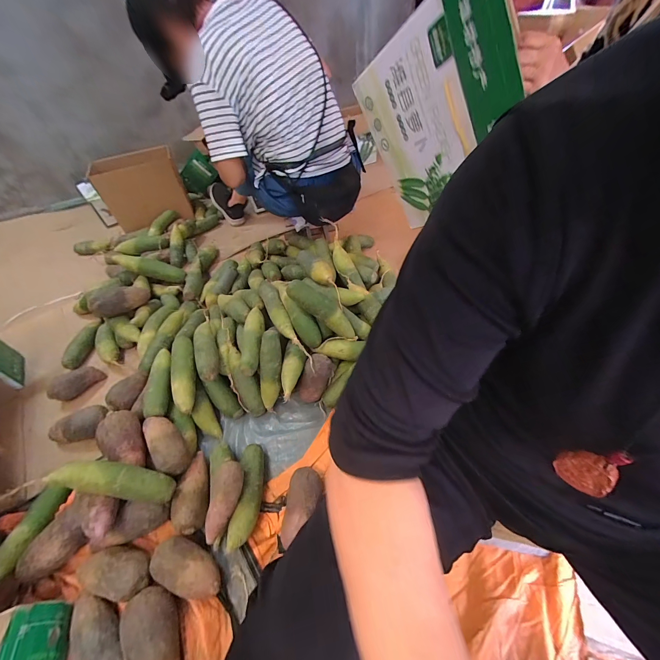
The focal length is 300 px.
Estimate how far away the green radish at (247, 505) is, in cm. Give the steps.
Endpoints: (258, 444), (238, 549)
Actual size ≈ 22.8 cm
Size in the image = sqrt((258 - 238)^2 + (549 - 444)^2) = 107 px
Depth = focal length * actual size / size in the image = 300 * 22.8 / 107 = 63.9 cm
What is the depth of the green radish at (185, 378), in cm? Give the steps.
Endpoints: (183, 333), (183, 413)
Actual size ≈ 20.3 cm
Size in the image = 413 - 333 = 80 px
Depth = focal length * actual size / size in the image = 300 * 20.3 / 80 = 76.1 cm
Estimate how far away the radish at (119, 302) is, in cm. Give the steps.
Endpoints: (87, 304), (151, 295)
Actual size ≈ 20.1 cm
Size in the image = sqrt((151 - 87)^2 + (304 - 295)^2) = 65 px
Depth = focal length * actual size / size in the image = 300 * 20.1 / 65 = 92.8 cm
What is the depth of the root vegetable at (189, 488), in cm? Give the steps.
Endpoints: (202, 451), (182, 535)
Actual size ≈ 18.5 cm
Size in the image = sqrt((202 - 182)^2 + (535 - 451)^2) = 86 px
Depth = focal length * actual size / size in the image = 300 * 18.5 / 86 = 64.5 cm
